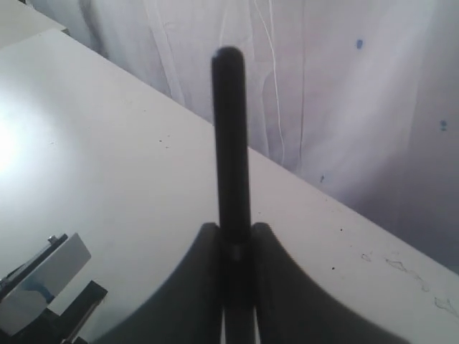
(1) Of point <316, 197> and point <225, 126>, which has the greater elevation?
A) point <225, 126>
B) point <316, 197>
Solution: A)
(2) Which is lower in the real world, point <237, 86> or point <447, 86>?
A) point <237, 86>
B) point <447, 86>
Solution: B)
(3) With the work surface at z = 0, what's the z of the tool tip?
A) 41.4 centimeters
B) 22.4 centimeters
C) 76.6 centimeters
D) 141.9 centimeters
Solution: B)
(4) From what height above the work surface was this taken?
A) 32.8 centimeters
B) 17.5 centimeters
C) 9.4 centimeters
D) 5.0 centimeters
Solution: A)
